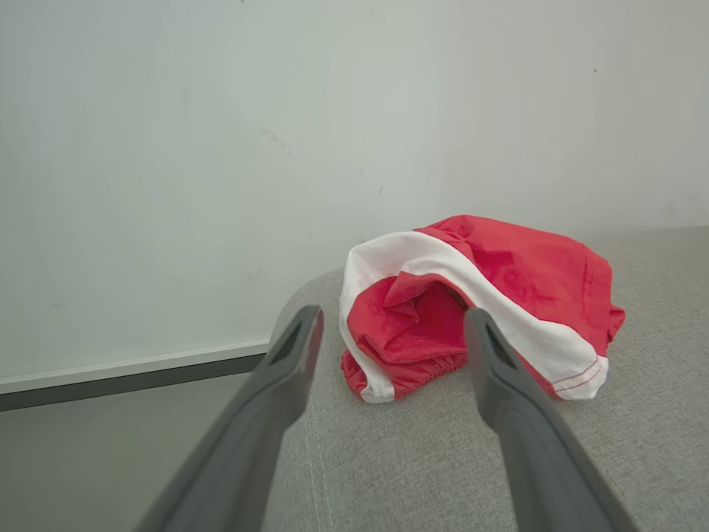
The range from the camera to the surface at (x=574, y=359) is 7.0 inches.
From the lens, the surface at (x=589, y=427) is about 7.1 inches away.
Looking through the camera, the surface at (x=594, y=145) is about 25.1 inches away.
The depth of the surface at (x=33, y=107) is 18.5 inches.
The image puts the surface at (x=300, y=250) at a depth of 24.8 inches.
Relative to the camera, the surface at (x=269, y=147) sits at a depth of 21.5 inches.
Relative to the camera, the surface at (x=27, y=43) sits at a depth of 17.4 inches.
